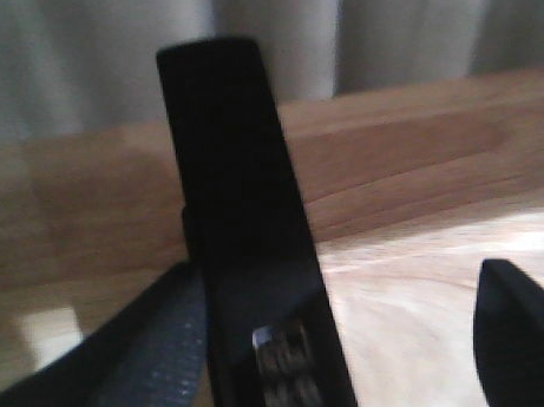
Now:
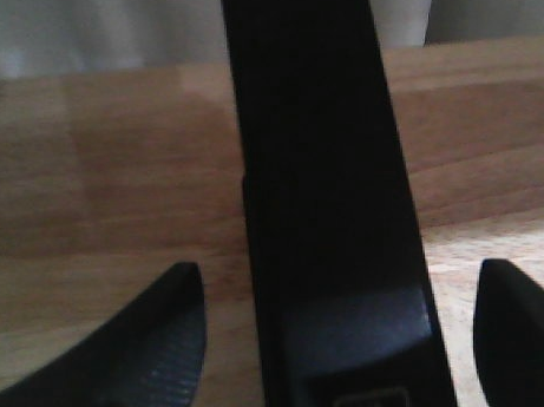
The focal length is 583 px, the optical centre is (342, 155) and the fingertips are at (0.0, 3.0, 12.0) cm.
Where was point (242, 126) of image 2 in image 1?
[181, 170]
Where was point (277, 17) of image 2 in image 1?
[203, 85]
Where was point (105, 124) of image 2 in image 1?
[61, 179]
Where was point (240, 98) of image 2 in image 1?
[178, 149]
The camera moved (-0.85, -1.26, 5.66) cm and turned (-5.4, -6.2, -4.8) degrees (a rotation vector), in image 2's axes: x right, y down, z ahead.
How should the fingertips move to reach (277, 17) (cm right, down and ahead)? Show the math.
In image 1: (203, 85)
Lens distortion: small
Without the rotation = (203, 85) rotated by (5.4, 6.2, 4.8) degrees = (275, 22)
Shift in y = 22 − 17 = 5 px, too small to triangulate
Depth by eye ≈ 13.6 cm
Right of the camera = (x − centre x) × depth ÷ focal length = (277 − 342) × 13.6 ÷ 583 = -1.5 cm
Down from the camera = (y − centre y) × depth ÷ focal length = (17 − 155) × 13.6 ÷ 583 = -3.2 cm
Offset = (right, down, depth) − fingertips = (-1.5, -3.2, 13.6) − (0.0, 3.0, 12.0) = (-1.5, -6.2, 1.6) cm
Between the fingers? no
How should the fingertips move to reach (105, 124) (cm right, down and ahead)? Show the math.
In image 1: (61, 179)
Lens distortion: small
Without the rotation = (61, 179) rotated by (5.4, 6.2, 4.8) degrees = (136, 104)
Shift in x = 136 − 105 = 31 px
Pixels from centre = 136 − 342 = -206 px
Depth = (focal length × move right − pixels from centre × move ahead) ÷ shift = (583 × (-0.85) − (-206) × 5.66) ÷ 31 = (-495.55 − (-1165.96)) ÷ 31 = 670.41 ÷ 31 = 21.6 cm
Right of the camera = (x − centre x) × depth ÷ focal length = (105 − 342) × 21.6 ÷ 583 = -8.8 cm
Down from the camera = (y − centre y) × depth ÷ focal length = (124 − 155) × 21.6 ÷ 583 = -1.1 cm
Offset = (right, down, depth) − fingertips = (-8.8, -1.1, 21.6) − (0.0, 3.0, 12.0) = (-8.8, -4.1, 9.6) cm
Between the fingers? no
